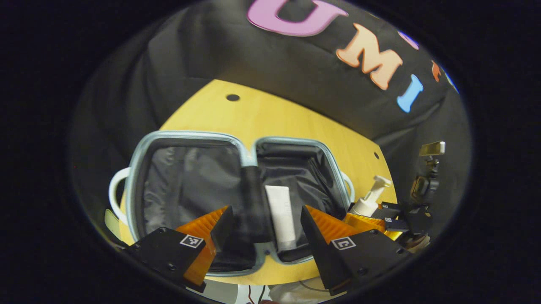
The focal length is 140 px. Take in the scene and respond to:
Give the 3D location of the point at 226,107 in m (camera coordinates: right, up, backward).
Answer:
(-0.147, 0.176, -0.407)

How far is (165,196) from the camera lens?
6.88 inches

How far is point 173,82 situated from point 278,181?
0.709m

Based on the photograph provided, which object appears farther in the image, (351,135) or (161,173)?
(351,135)

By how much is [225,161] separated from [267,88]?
1.458 ft

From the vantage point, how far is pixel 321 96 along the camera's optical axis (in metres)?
0.513

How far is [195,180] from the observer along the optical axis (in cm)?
21.0

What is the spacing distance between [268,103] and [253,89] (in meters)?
0.118

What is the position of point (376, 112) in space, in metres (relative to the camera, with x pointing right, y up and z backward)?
(0.557, 0.251, -0.520)

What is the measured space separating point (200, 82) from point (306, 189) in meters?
0.665

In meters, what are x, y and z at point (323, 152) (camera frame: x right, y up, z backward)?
(0.126, 0.007, -0.307)

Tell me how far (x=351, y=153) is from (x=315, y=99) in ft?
1.048

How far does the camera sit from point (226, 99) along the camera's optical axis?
1.411 feet

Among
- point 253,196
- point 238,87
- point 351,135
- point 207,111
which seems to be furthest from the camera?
point 351,135

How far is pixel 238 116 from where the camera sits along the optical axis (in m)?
0.404

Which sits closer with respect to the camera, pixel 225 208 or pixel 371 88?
pixel 225 208

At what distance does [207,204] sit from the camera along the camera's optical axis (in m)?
0.194

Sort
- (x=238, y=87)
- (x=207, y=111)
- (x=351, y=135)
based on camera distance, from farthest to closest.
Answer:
(x=351, y=135) > (x=238, y=87) > (x=207, y=111)

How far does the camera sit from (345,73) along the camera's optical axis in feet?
1.266

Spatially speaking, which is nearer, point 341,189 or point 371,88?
point 341,189

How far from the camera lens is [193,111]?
1.141ft

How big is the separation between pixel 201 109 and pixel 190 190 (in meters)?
0.295

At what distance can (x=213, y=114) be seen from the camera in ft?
1.217
